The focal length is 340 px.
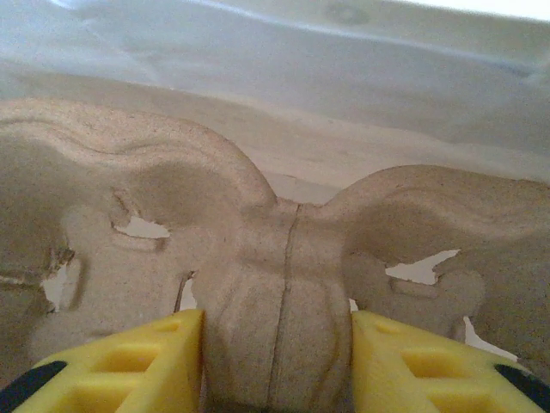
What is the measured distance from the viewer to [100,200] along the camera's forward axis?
0.332 feet

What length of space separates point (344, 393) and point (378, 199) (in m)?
0.05

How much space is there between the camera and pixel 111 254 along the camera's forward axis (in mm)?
106

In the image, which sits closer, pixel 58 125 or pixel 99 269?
pixel 58 125

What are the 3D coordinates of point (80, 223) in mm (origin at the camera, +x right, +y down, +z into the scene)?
(-61, 5, 106)

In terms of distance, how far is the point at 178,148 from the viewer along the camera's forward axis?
8.4cm

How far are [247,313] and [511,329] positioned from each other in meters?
0.09

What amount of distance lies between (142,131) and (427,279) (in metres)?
0.09

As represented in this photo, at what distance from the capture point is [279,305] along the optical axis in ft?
0.26

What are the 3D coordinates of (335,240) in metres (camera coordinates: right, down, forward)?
(0.015, 0.008, 0.084)

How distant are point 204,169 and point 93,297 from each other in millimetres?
57

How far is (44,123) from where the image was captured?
83mm

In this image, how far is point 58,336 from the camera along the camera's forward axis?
4.03 inches

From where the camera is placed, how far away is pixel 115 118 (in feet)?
0.27

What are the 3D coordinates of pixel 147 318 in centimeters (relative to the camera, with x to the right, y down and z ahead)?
(-3.9, 3.4, 10.3)

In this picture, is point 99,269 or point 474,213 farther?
point 99,269

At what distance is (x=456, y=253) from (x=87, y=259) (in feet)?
0.36

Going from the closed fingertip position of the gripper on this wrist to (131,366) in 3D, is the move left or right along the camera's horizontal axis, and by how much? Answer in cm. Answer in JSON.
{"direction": "left", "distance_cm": 3.2}

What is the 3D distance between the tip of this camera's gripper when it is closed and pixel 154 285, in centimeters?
4.1

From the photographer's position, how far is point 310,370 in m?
0.08

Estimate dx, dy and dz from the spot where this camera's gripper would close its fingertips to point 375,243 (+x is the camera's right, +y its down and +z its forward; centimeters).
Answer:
(2.8, -2.3, 0.4)

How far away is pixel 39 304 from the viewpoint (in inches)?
4.15

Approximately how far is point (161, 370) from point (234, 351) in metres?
0.02

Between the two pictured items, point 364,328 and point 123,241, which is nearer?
point 364,328
